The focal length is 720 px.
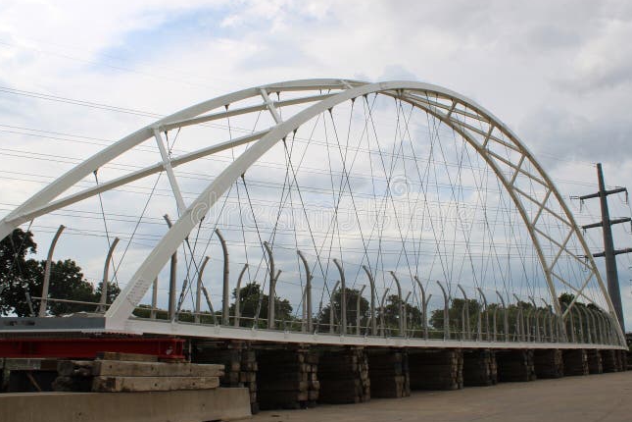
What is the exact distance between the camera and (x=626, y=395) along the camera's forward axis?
80.1 ft

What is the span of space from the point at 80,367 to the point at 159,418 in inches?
83.0

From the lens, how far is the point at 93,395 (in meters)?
12.5

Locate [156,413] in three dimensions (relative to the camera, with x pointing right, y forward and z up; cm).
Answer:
(-307, 1398, -390)

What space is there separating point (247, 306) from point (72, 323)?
23.8 feet

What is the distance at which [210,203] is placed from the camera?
19115 millimetres

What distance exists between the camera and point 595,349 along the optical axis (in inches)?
2226

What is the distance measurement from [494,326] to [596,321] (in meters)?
22.5

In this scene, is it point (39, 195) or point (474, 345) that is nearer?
point (39, 195)

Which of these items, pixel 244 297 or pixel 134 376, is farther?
pixel 244 297

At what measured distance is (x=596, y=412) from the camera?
57.0ft

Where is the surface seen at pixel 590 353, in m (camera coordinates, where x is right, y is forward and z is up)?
(21.93, 56.80, -11.39)

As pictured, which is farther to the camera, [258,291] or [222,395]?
[258,291]

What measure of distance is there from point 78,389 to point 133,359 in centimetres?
157

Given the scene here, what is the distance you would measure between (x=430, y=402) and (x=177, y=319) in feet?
35.0

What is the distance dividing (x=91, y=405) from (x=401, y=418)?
8466 millimetres

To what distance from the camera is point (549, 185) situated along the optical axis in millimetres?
51124

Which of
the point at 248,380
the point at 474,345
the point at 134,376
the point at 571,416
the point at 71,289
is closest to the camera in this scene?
the point at 134,376

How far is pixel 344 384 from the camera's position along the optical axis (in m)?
25.6

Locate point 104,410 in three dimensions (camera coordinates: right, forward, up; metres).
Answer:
(-3.69, 12.68, -3.48)

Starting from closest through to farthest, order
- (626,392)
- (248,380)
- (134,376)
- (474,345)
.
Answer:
(134,376) < (248,380) < (626,392) < (474,345)

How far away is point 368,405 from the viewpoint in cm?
2399

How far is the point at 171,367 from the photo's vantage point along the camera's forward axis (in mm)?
14702
